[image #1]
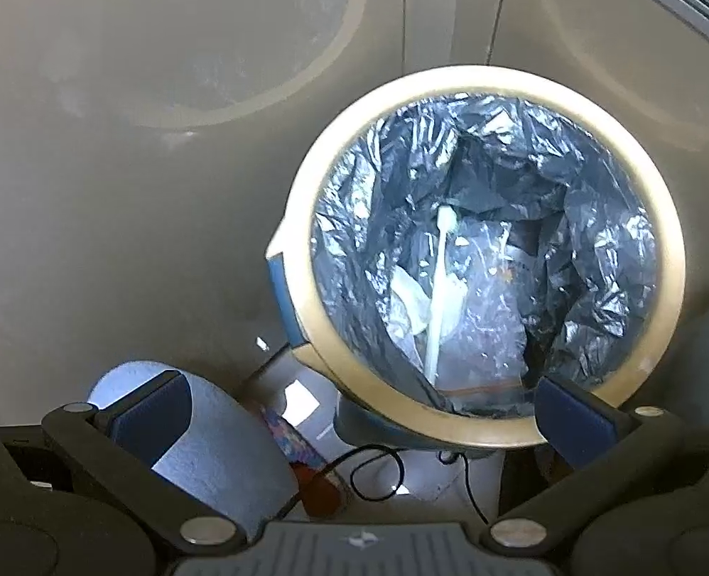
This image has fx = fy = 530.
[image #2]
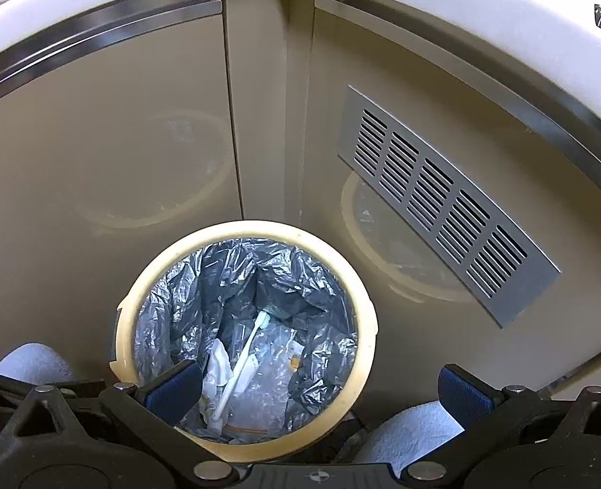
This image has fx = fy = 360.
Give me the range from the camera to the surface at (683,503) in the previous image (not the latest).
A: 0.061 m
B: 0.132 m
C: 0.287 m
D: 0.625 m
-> A
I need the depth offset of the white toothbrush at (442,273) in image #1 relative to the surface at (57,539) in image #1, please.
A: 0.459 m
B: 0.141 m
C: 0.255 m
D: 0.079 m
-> A
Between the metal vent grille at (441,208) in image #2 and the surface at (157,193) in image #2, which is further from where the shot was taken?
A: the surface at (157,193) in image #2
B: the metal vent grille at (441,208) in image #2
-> A
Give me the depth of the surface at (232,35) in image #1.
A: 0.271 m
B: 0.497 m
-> A
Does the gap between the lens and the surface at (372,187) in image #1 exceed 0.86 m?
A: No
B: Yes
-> A
